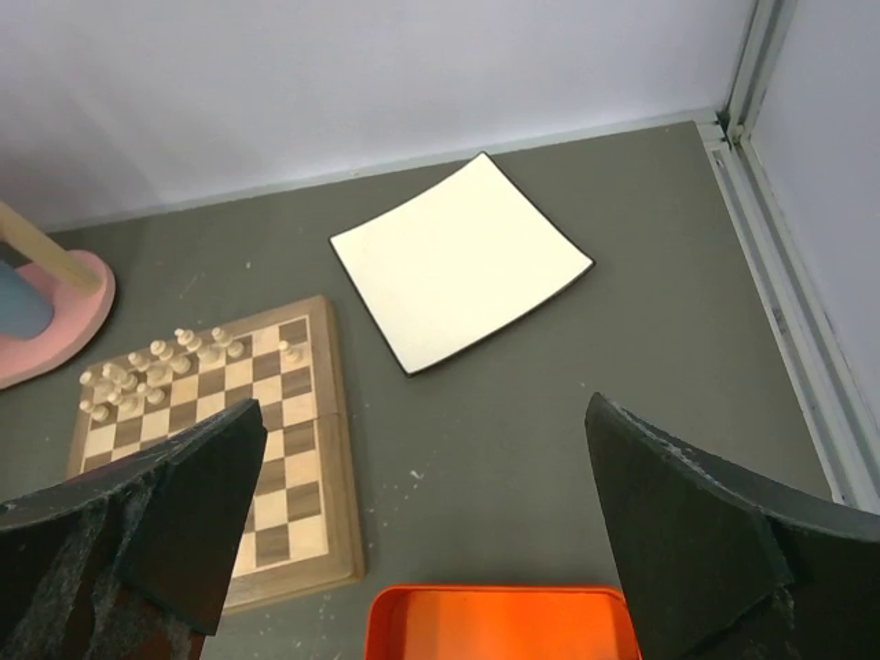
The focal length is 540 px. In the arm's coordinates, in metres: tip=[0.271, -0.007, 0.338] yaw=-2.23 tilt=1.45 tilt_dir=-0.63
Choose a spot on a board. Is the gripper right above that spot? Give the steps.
Board: pixel (300, 546)
Spot straight below the gripper: (524, 582)
Error right in the picture ≈ -0.181 m
Error up in the picture ≈ 0.028 m
Picture right, in the arm's axes = (cos(yaw), sin(yaw)) = (cos(-2.23), sin(-2.23)) = (-0.612, -0.790)
Picture up, in the arm's axes = (-sin(yaw), cos(yaw)) = (0.790, -0.612)
Move = error right * picture right + error up * picture up = -0.181 * (-0.612, -0.790) + 0.028 * (0.790, -0.612) = (0.133, 0.126) m
Target = tip + move = (0.271, -0.007) + (0.133, 0.126) = (0.404, 0.119) m
Distance to move = sqrt(0.133^2 + 0.126^2) = 0.183 m
Lined up (within 0.02 m)? 0.183 >= 0.02, so no
